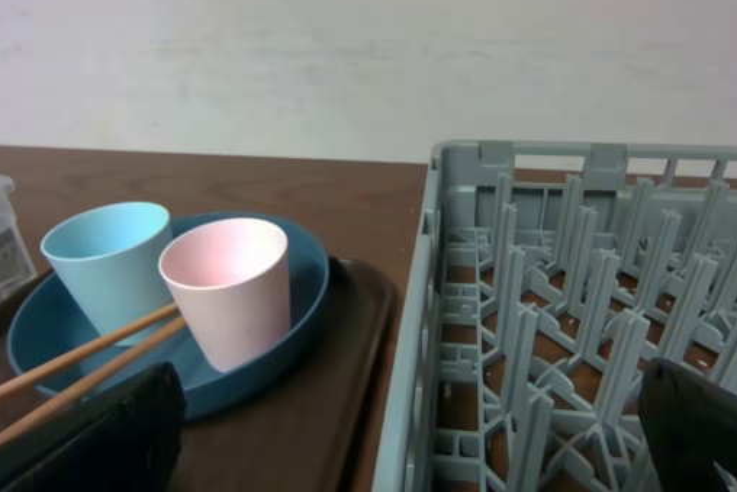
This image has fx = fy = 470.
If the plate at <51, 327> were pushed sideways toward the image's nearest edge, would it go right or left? Left.
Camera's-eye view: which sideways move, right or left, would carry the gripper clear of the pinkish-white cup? Right.
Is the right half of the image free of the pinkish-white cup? Yes.
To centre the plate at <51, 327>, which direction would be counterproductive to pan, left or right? Right.
